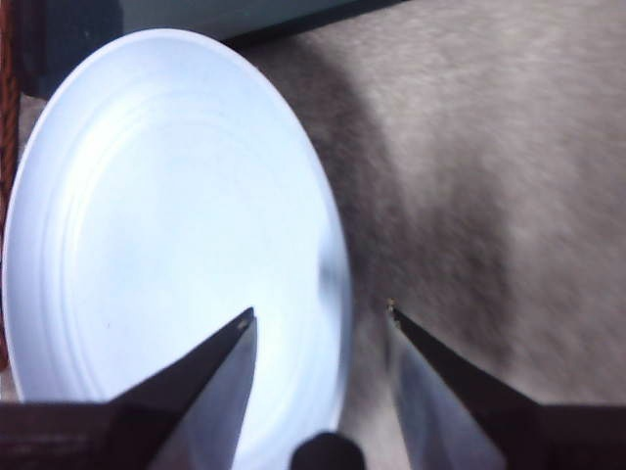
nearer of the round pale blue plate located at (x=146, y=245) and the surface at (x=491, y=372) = the surface at (x=491, y=372)
